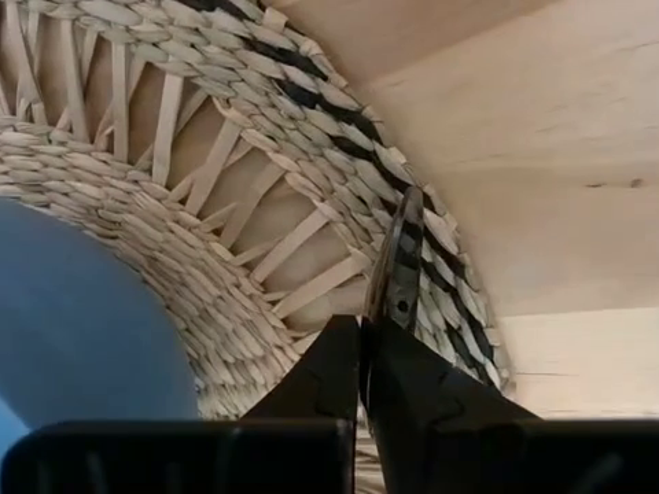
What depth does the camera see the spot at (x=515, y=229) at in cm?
Maybe 11.5 cm.
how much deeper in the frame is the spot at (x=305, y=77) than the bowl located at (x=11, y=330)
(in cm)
The spot at (x=305, y=77) is 2.7 cm farther back.
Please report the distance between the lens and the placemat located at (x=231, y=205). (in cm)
About 13.3 cm.
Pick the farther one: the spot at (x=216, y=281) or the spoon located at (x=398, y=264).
The spot at (x=216, y=281) lies farther out.
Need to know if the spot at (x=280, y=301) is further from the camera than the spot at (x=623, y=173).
yes
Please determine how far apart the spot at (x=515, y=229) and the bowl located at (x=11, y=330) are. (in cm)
I get 11.5 cm.
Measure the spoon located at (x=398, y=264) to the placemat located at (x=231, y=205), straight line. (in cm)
Roughly 5.6 cm in a straight line.
